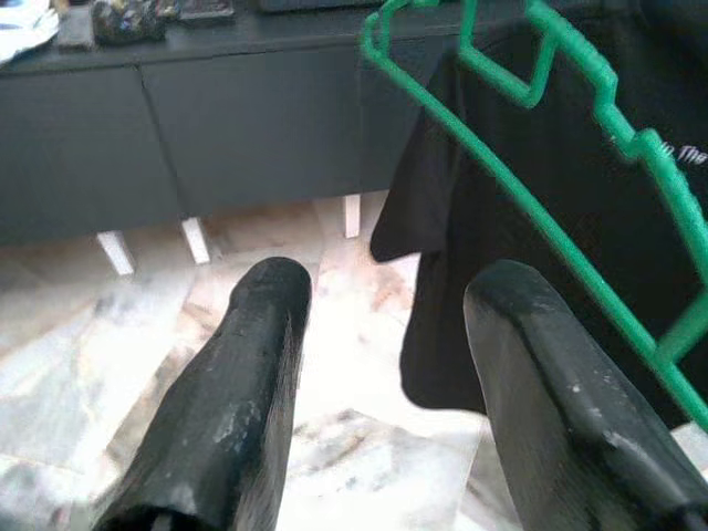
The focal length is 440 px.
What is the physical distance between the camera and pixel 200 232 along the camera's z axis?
1093 millimetres

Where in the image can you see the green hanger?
[606, 113]

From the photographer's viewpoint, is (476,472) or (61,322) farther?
(61,322)

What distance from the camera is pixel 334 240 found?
1.247 meters

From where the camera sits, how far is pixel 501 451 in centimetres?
8.5

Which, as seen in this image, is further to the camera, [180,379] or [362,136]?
[362,136]

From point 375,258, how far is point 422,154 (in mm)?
138

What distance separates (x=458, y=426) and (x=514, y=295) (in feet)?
2.790

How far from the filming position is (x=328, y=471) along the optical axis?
80.1 centimetres

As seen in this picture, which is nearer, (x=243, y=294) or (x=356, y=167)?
(x=243, y=294)

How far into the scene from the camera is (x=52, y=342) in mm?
993

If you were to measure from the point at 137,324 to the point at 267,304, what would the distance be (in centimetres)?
107.6

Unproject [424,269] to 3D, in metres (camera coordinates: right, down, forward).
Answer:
(0.084, 0.000, 0.545)

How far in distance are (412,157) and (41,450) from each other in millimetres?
867

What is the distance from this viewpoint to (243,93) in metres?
0.806

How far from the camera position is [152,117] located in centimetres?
80.0

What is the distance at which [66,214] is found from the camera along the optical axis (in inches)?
34.83

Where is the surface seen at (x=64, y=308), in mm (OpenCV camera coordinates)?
(-695, 92, 1060)
